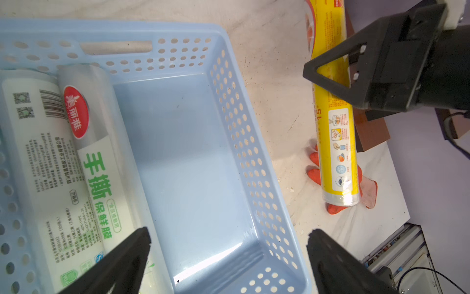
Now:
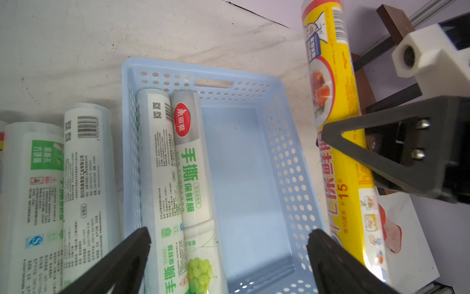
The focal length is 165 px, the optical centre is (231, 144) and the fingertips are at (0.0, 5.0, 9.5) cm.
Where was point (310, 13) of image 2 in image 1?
out of view
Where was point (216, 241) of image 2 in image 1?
[152, 264]
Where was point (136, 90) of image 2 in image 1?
out of view
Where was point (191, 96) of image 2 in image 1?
[88, 72]
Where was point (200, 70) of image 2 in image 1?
[83, 29]
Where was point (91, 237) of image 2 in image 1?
out of view
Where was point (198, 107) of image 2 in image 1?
[104, 87]
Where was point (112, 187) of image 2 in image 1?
out of view
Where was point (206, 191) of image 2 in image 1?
[128, 206]
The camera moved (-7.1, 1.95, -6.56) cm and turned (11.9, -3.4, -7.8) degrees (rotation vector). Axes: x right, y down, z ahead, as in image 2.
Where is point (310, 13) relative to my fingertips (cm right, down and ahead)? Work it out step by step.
Match in image 1: out of view, so can't triangulate
Depth ≈ 18.7 cm
Right of the camera ≈ 9.0 cm
Down from the camera ≈ -14.0 cm
Offset = (right, down, depth) - fingertips = (9.0, -14.0, 18.7) - (0.0, 5.0, 9.5) = (9.0, -19.0, 9.2) cm
Between the fingers? no
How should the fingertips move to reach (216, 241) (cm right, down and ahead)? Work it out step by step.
Match in image 1: (152, 264)
Lens distortion: small
Without the rotation = (152, 264) rotated by (-11.9, 3.4, 7.8) degrees = (130, 307)
Shift in x = 130 - 216 = -86 px
Pixels from centre = 130 - 231 = -101 px
Depth = (focal length × move right - pixels from centre × move ahead) / shift = (165 × (-7.1) - (-101) × (-6.56)) / (-86) = (-1171.5 - 662.56) / (-86) = -1834.06 / (-86) = 21.3 cm
Right of the camera ≈ -2.0 cm
Down from the camera ≈ 11.7 cm
Offset = (right, down, depth) - fingertips = (-2.0, 11.7, 21.3) - (0.0, 5.0, 9.5) = (-2.0, 6.7, 11.8) cm
Between the fingers? no
